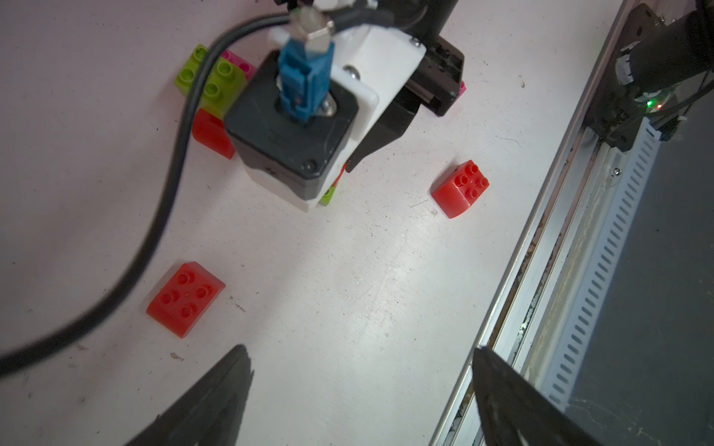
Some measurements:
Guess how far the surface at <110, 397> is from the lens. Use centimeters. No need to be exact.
~18 centimetres
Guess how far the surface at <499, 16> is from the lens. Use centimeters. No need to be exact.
~29 centimetres
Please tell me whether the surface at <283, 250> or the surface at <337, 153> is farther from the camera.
the surface at <283, 250>
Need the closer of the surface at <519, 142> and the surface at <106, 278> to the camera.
the surface at <106, 278>
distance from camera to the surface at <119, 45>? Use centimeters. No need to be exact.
~20 centimetres
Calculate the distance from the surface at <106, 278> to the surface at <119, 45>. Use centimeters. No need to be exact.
~18 centimetres
